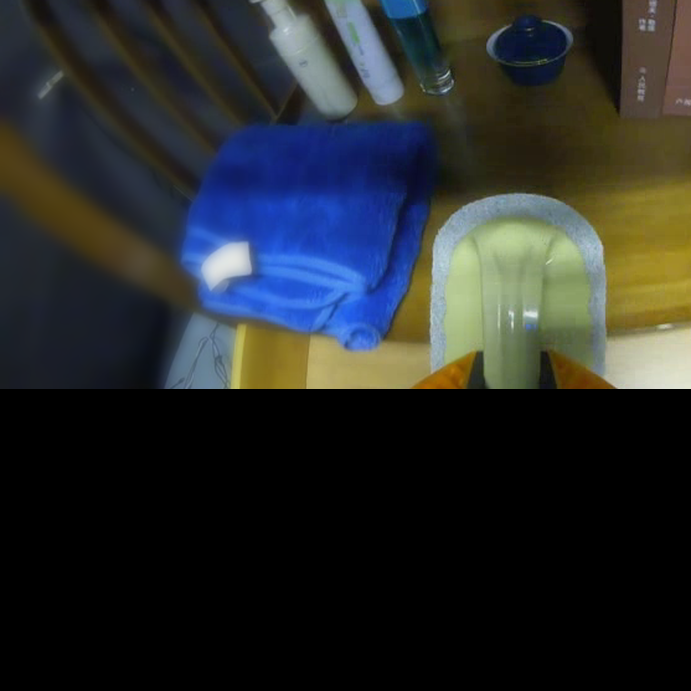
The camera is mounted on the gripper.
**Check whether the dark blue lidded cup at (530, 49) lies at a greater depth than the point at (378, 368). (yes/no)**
no

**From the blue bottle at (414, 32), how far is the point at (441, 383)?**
0.303 m

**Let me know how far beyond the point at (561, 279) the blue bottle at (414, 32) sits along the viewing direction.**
0.181 m

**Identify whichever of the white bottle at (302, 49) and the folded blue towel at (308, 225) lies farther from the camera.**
the white bottle

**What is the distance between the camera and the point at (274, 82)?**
0.458 m

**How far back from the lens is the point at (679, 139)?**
0.231 m

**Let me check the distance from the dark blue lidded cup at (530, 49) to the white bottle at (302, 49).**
0.207 m

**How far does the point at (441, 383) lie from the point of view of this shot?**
0.112 m

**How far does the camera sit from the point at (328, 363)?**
0.407 m

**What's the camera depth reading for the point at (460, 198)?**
0.300 m

